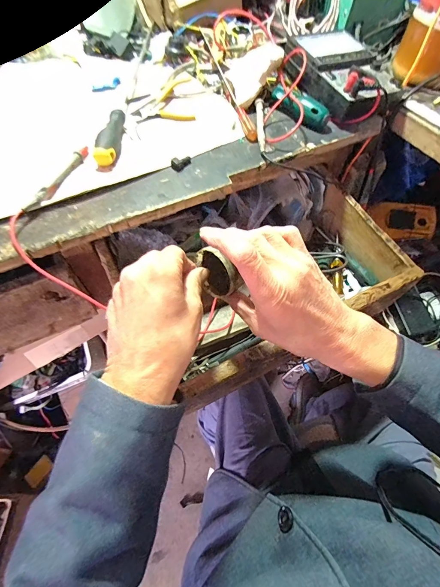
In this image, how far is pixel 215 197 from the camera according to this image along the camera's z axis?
1.288ft

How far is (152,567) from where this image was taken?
2.744 ft

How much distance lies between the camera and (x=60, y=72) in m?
0.497

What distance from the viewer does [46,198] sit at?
0.359 metres

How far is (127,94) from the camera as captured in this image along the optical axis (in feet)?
1.573

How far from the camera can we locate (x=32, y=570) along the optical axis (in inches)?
8.31

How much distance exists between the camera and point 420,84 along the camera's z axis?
1.542ft

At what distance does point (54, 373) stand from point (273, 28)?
2.870 ft

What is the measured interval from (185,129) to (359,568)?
1.692 feet

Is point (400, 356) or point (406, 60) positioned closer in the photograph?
point (400, 356)

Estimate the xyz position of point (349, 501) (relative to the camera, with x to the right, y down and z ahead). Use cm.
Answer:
(13.9, 22.4, 33.5)

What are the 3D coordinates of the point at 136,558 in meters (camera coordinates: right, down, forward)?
(-0.065, 0.206, 0.243)

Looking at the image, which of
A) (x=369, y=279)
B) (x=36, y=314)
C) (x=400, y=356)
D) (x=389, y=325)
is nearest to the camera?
(x=400, y=356)

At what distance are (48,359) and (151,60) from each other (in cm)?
65.4

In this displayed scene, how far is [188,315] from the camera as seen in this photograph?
0.832 ft

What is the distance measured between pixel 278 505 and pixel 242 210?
0.435 meters

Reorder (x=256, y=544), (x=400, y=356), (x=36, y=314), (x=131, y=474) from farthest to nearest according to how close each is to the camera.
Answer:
(x=36, y=314) → (x=256, y=544) → (x=400, y=356) → (x=131, y=474)

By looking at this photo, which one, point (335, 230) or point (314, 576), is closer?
point (314, 576)

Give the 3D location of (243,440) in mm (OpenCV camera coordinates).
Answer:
(39, 244, 518)

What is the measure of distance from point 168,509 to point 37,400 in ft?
1.560

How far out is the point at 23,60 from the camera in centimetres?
51.7

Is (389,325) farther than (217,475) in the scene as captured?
Yes

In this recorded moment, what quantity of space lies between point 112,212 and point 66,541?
11.94 inches
